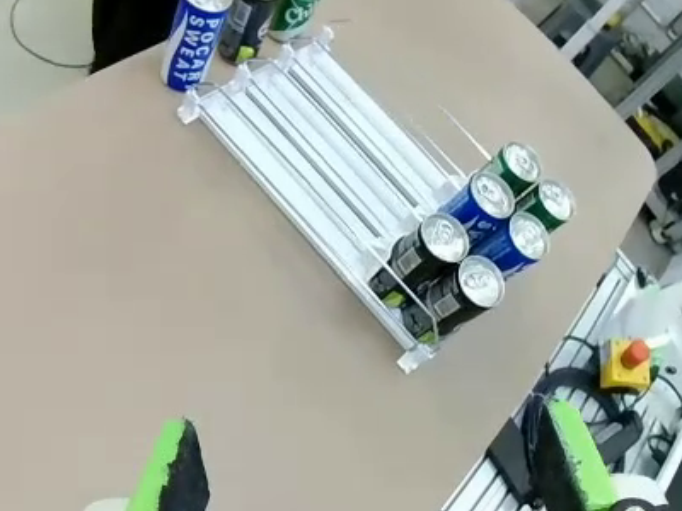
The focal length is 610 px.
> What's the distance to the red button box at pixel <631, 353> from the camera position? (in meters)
0.875 meters.
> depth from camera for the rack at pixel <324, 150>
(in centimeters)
71.9 centimeters.
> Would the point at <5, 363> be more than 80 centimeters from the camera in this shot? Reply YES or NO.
NO.
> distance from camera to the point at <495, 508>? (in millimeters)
776 millimeters.
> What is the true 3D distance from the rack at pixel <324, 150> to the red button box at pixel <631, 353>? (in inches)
22.3 inches.
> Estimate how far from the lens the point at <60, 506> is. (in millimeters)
453 millimeters.
